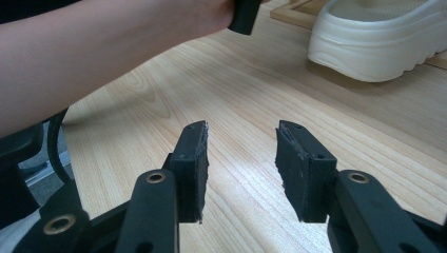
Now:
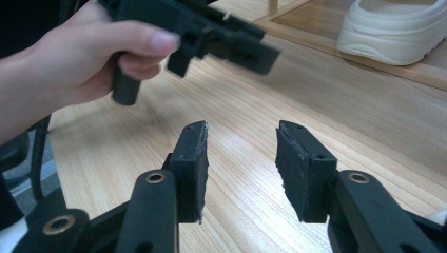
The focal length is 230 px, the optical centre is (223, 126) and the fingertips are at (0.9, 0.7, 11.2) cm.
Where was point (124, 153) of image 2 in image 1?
[138, 144]
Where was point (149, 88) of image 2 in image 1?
[161, 75]
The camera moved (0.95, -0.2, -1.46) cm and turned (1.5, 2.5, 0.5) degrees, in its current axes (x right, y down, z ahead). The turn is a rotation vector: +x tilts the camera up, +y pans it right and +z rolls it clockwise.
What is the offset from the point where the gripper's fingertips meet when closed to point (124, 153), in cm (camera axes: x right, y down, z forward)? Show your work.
In image 1: (138, 144)
Lens distortion: small
Without the rotation = (138, 144) rotated by (-1.5, -2.5, -0.5) degrees = (126, 151)
Parallax in x = 126 - 124 = 2 px, too small to triangulate
Depth ~ 22.9 cm
Right of the camera = (x - centre x) * depth / focal length = (124 - 223) * 22.9 / 230 = -9.9 cm
Down from the camera = (y - centre y) * depth / focal length = (153 - 126) * 22.9 / 230 = 2.7 cm
Offset = (right, down, depth) - fingertips = (-9.9, 2.7, 22.9) - (0.9, 0.7, 11.2) = (-10.8, 2.0, 11.7) cm
Between the fingers? no
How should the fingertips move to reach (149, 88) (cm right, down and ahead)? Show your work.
In image 1: (161, 75)
Lens distortion: small
Without the rotation = (161, 75) rotated by (-1.5, -2.5, -0.5) degrees = (150, 81)
Parallax in y = 81 - 88 = -7 px, too small to triangulate
Depth ~ 30.4 cm
Right of the camera = (x - centre x) * depth / focal length = (149 - 223) * 30.4 / 230 = -9.8 cm
Down from the camera = (y - centre y) * depth / focal length = (88 - 126) * 30.4 / 230 = -5.0 cm
Offset = (right, down, depth) - fingertips = (-9.8, -5.0, 30.4) - (0.9, 0.7, 11.2) = (-10.7, -5.7, 19.2) cm
Between the fingers? no
